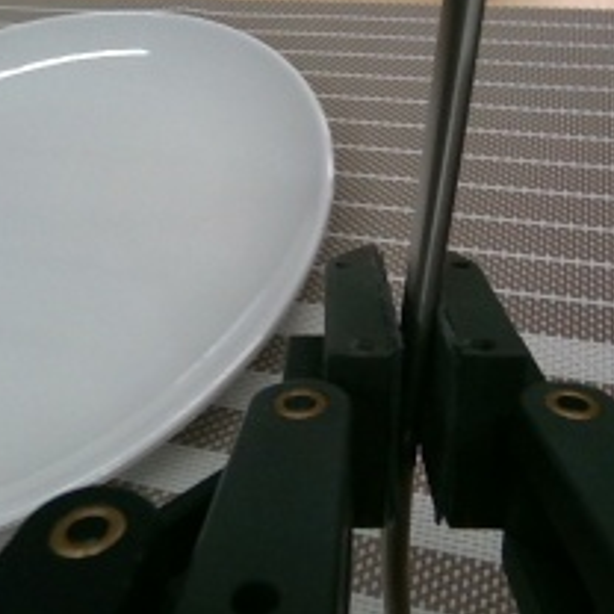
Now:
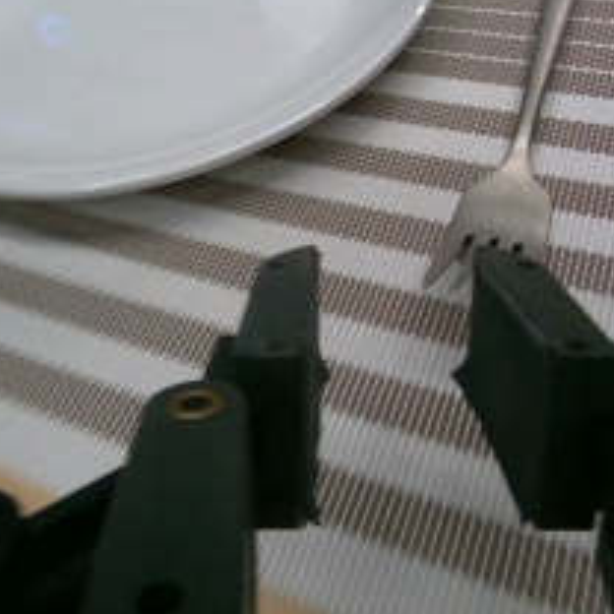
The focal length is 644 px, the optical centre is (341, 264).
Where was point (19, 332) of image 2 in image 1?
out of view
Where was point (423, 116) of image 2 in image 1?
hidden
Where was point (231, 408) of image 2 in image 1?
on the gripper
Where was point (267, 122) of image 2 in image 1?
[147, 426]
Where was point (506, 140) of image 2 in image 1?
hidden
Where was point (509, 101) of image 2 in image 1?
hidden
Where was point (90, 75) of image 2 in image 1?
out of view
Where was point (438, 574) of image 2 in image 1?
out of view
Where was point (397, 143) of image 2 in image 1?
hidden
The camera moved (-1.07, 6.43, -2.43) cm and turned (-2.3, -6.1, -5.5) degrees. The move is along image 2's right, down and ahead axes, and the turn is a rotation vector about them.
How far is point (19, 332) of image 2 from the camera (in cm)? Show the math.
Same point in image 1: out of view, so can't triangulate
Depth ≈ 16.5 cm
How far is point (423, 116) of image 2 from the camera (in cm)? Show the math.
Same point in image 1: hidden, so can't triangulate
Depth ≈ 19.0 cm
